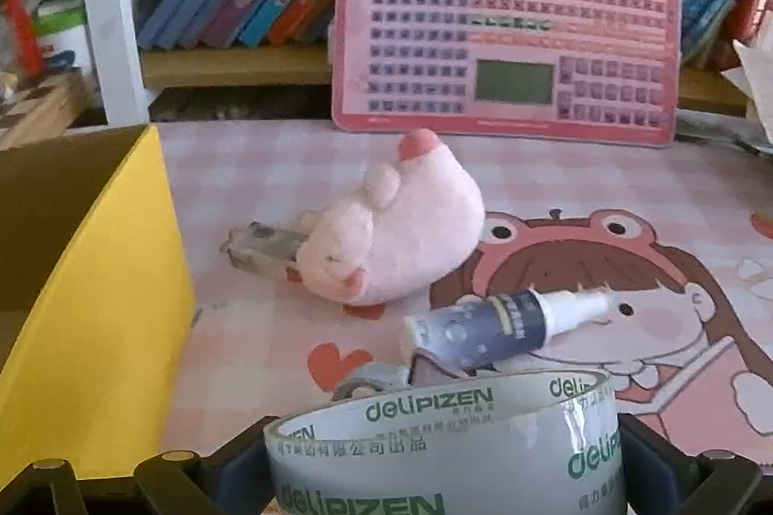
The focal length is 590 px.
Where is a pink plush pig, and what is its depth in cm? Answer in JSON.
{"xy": [394, 234], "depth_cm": 30.7}
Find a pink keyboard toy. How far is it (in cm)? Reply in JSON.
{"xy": [506, 27], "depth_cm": 49.0}
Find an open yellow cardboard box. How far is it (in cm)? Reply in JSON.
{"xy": [76, 321], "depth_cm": 17.9}
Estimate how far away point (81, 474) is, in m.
0.17
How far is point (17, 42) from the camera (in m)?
0.45
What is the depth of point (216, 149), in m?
0.47
